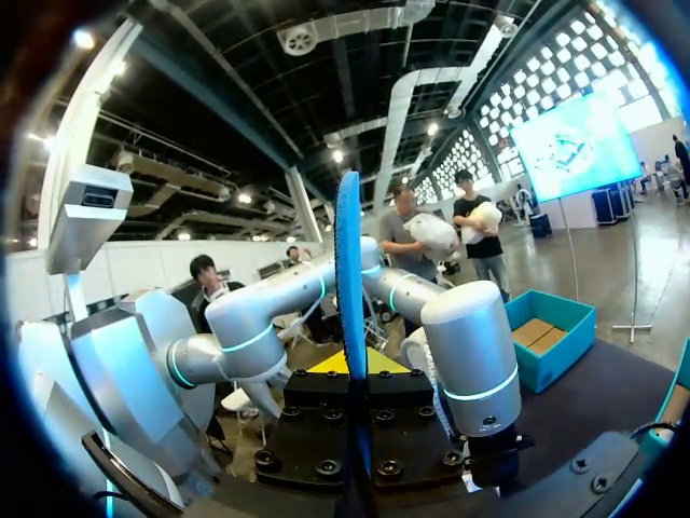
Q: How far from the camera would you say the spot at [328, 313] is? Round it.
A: The camera is separated from the spot at [328, 313] by 353 centimeters.
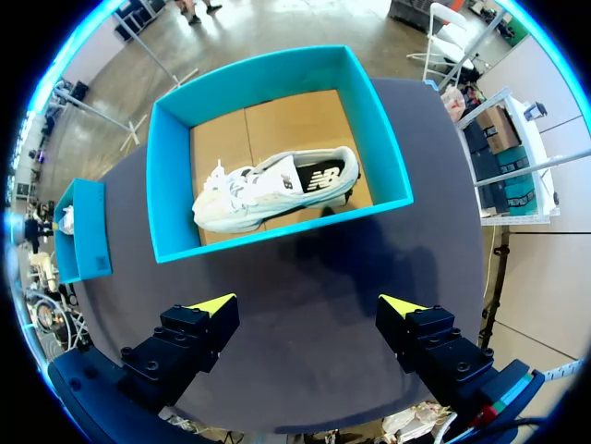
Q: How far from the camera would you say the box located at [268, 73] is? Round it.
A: The camera is separated from the box located at [268, 73] by 27 centimeters.
